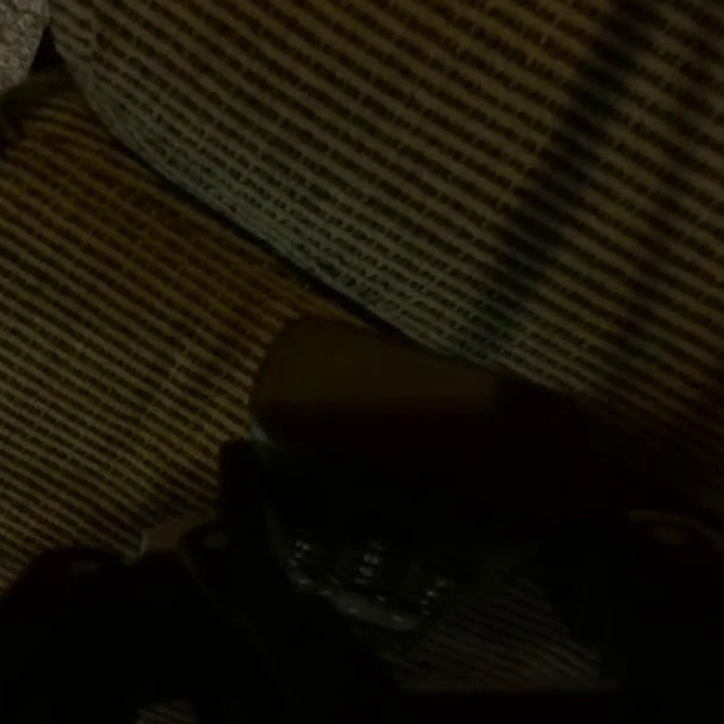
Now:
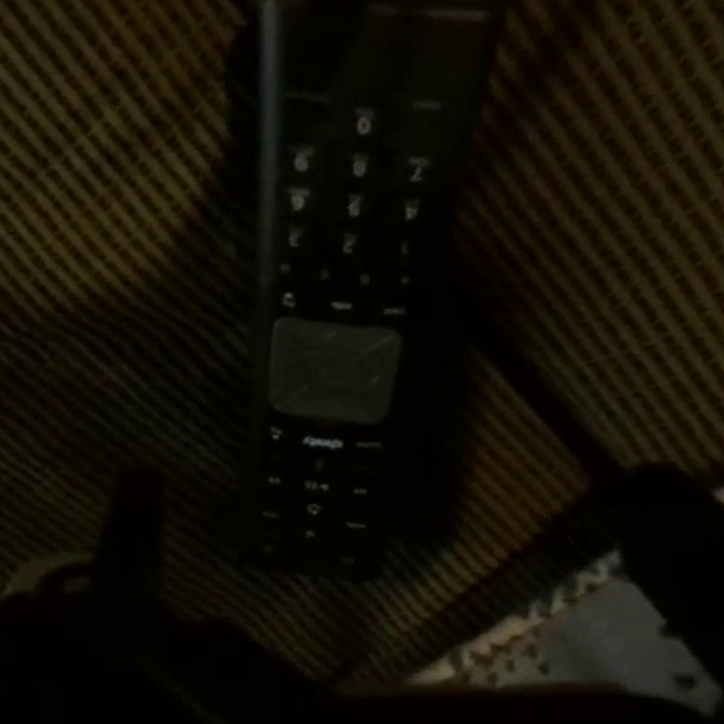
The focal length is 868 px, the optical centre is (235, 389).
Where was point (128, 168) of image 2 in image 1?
[207, 395]
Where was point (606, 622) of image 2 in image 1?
out of view
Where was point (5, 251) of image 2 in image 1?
[131, 486]
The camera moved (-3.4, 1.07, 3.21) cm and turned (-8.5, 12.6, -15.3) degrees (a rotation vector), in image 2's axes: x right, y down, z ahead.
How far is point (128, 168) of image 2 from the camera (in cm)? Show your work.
Same point in image 1: (207, 395)
Lens distortion: small
Without the rotation = (207, 395) rotated by (8.5, -12.6, 15.3) degrees = (29, 230)
Disparity in x = 29 − 128 = -99 px
Pixels from centre = 29 − 235 = -206 px
Depth = (focal length × move right − pixels from centre × move ahead) ÷ disparity = (868 × (-3.4) − (-206) × 3.21) ÷ (-99) = (-2951.2 − (-661.26)) ÷ (-99) = -2289.94 ÷ (-99) = 23.1 cm
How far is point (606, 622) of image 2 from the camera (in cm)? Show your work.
Same point in image 1: out of view, so can't triangulate
Depth ≈ 26.0 cm
